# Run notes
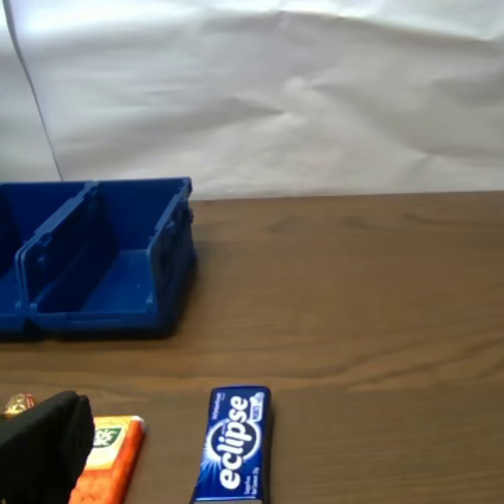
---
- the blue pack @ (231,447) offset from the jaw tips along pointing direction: 10.4 cm
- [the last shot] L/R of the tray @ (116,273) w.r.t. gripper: left
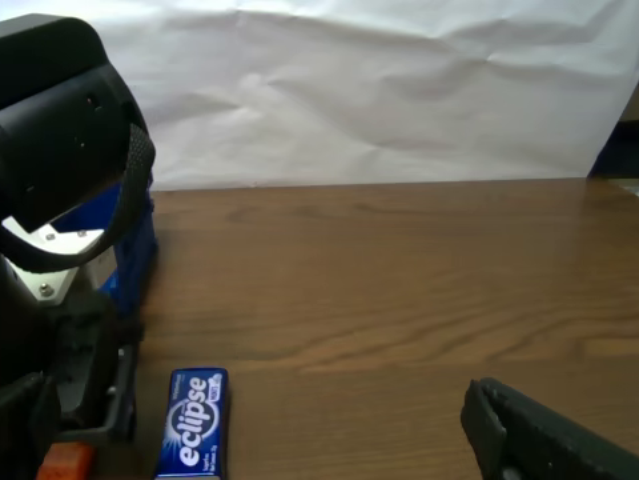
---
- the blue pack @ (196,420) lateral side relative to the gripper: left
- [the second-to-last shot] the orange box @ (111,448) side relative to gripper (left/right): left
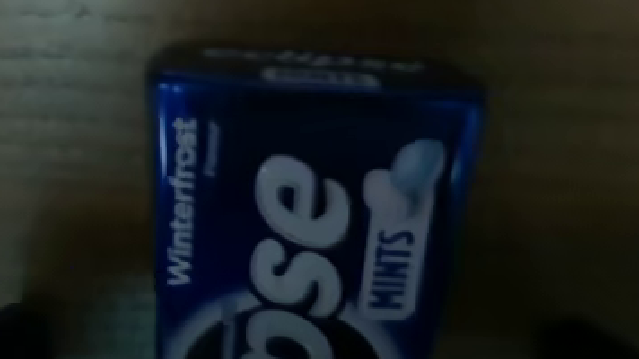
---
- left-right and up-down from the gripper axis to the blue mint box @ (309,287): 0.2 cm right; 2.4 cm up
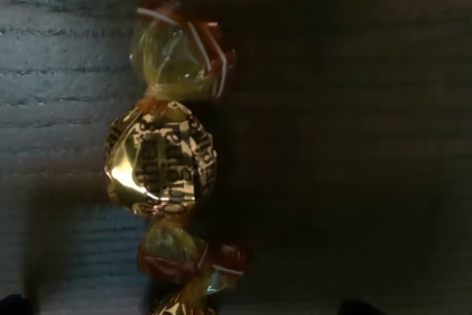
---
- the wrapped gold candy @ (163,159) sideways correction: 0.5 cm left
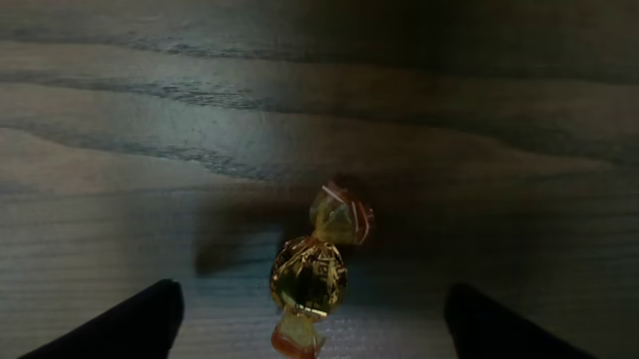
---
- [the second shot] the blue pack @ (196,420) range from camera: 26.5 cm
